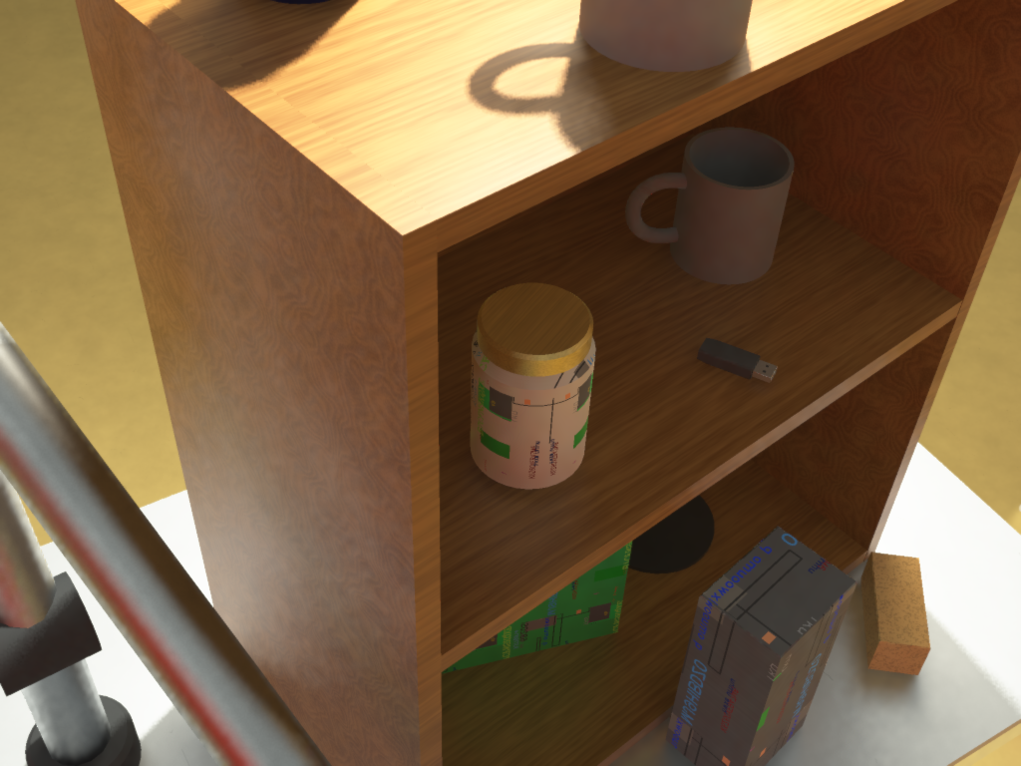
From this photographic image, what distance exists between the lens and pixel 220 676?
0.581m

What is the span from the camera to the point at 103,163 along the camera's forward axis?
2.782 meters

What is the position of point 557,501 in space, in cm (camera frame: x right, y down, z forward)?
(2.6, 6.5, 68.4)

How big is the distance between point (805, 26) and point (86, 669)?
0.578 m

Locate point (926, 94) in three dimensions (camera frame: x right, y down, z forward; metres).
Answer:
(0.258, -0.179, 0.769)

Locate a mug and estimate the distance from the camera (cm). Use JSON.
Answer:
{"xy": [720, 213], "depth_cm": 78.4}

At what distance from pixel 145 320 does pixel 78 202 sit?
17.02 inches

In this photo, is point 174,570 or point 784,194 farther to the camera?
point 784,194

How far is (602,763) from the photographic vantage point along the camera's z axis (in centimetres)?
86.7

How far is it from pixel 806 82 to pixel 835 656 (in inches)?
16.89

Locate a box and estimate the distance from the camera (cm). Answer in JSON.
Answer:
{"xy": [758, 653], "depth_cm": 75.5}

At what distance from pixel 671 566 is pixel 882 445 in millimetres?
187

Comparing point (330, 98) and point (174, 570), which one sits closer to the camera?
point (330, 98)

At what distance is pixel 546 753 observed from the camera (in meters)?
0.867

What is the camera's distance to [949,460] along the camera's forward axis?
2223mm

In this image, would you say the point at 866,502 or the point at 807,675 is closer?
the point at 807,675

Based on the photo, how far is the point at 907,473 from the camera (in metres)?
1.086

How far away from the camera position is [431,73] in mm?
491

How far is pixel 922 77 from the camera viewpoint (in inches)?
30.17
